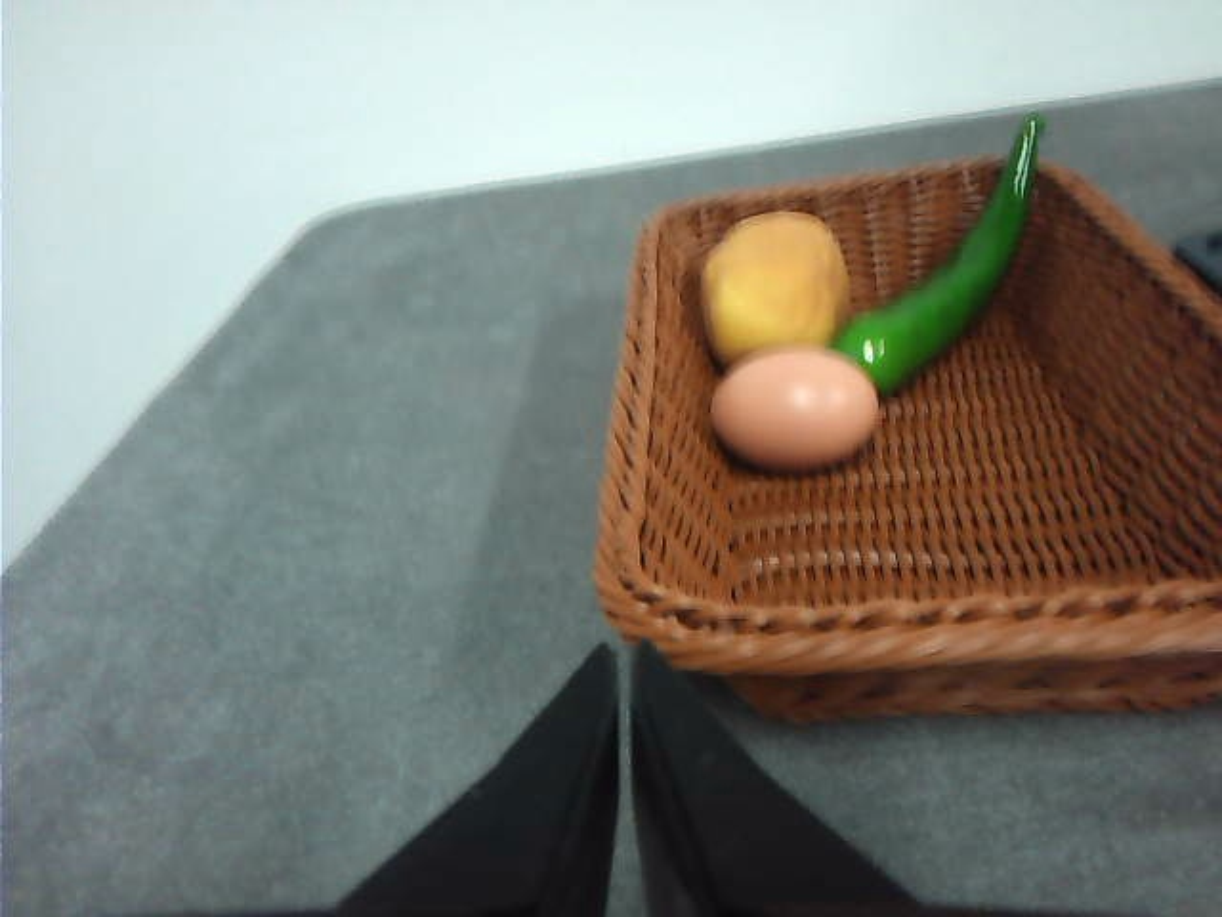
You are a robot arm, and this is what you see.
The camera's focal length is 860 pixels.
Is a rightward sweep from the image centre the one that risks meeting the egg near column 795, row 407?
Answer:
yes
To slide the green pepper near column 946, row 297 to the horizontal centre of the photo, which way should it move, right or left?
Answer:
left
